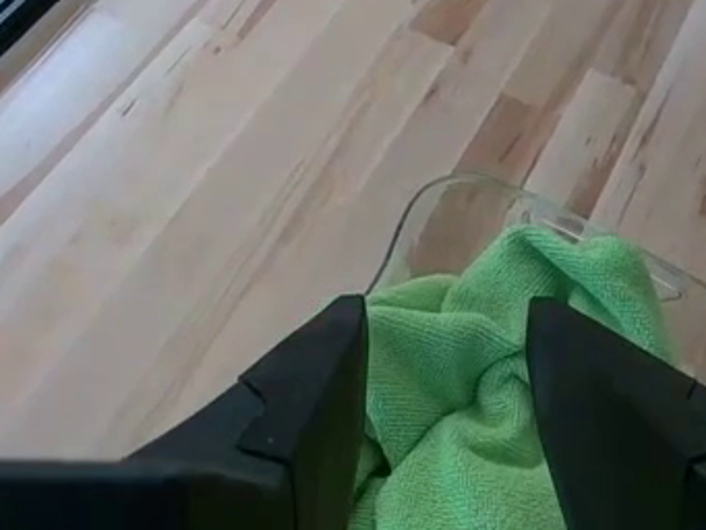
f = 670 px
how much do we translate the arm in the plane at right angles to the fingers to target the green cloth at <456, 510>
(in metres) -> Right 0.012 metres; down 0.126 metres
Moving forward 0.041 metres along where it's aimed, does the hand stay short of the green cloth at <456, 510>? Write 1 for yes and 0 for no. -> 1
